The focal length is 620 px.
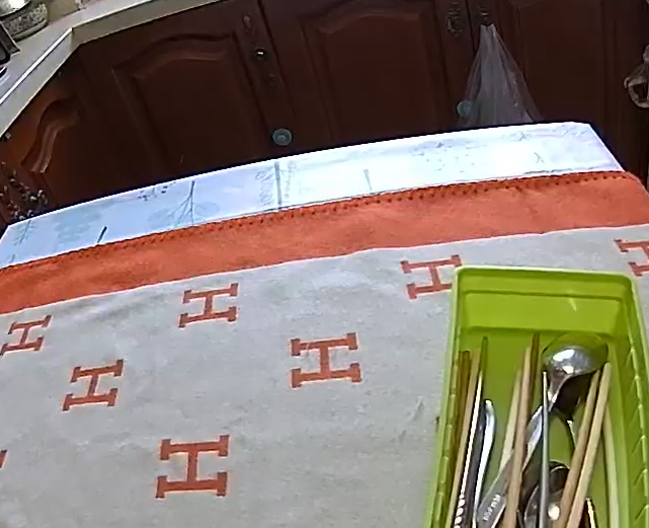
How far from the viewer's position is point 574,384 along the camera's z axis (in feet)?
1.11

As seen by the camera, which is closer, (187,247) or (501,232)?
(501,232)

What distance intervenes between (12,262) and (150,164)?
657 millimetres

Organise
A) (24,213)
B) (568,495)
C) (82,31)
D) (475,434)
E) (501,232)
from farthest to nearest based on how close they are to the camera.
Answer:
1. (82,31)
2. (24,213)
3. (501,232)
4. (475,434)
5. (568,495)

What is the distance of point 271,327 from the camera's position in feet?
1.46

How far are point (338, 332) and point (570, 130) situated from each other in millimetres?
360

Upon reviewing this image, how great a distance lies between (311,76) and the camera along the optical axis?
1.14 metres

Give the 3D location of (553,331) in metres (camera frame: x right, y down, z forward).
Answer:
(0.153, 0.039, 0.392)

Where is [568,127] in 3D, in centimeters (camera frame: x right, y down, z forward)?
(25.9, -15.1, 61.1)

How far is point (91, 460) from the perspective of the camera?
14.84 inches

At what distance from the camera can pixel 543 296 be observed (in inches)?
15.06

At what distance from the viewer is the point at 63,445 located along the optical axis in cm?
39.0

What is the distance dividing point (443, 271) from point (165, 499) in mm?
257

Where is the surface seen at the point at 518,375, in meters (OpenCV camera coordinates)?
(0.120, 0.063, 0.363)

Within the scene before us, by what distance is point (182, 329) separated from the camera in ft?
1.51

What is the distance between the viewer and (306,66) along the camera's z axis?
112.4 cm

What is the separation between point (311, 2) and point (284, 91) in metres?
0.19

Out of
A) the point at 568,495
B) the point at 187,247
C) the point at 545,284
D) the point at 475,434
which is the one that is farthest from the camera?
the point at 187,247

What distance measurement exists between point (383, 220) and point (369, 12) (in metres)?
0.69

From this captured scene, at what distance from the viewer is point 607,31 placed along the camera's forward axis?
1.06 metres

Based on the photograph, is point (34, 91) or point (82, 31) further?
point (82, 31)

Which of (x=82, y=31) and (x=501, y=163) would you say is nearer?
(x=501, y=163)

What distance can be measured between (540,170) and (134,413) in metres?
0.41
